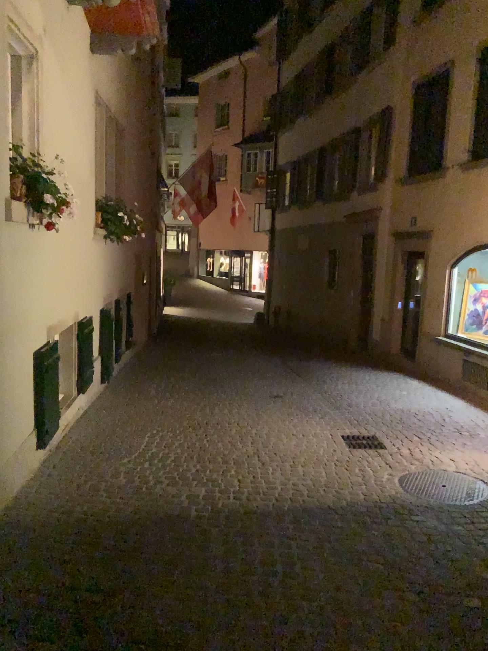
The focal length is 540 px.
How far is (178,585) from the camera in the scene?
284 cm

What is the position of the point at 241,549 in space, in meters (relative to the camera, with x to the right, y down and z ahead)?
(-0.01, 1.39, 3.25)

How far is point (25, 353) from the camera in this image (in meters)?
4.02

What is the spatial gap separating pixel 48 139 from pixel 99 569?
3.19 metres

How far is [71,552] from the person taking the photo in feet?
10.2

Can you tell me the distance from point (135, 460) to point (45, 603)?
2.01 metres

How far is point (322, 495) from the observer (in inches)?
162

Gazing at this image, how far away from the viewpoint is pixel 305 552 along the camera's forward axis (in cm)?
324

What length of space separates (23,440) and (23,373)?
0.48 meters

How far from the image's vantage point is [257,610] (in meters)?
2.64

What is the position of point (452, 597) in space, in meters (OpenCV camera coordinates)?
(1.10, 1.46, 2.84)

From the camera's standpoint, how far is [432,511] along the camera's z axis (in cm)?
394

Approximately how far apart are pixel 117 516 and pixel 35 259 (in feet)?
6.43

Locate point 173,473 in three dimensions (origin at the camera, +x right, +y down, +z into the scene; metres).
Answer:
(-0.58, 1.27, 4.43)

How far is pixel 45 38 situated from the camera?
437cm

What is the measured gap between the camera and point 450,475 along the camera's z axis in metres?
4.64
